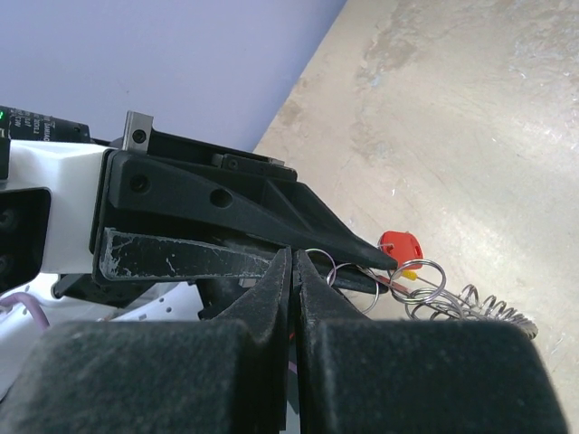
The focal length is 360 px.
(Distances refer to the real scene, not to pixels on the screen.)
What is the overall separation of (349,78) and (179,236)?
1.547 feet

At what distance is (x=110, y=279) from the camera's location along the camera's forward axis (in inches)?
5.90

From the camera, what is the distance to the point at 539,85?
370 millimetres

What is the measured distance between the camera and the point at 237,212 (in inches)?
6.06

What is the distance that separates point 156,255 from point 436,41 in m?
0.47

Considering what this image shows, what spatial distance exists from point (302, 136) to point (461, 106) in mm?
250

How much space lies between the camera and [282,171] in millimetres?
200

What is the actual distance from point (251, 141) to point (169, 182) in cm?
54.6

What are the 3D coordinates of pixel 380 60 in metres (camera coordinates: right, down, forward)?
(0.124, -0.237, 0.517)

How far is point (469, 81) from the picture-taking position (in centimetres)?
42.0

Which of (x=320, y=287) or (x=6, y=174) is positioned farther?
(x=6, y=174)

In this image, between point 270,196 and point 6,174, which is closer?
point 6,174

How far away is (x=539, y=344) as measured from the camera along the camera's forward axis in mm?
322

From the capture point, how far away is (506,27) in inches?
16.02

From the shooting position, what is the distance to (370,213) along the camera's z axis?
46.9 centimetres

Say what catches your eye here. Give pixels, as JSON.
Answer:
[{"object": "keyring", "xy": [441, 280]}, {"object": "red key", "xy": [400, 246]}]

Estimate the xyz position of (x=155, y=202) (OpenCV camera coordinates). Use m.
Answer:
(-0.058, -0.008, 0.147)

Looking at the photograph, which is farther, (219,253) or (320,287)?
(219,253)
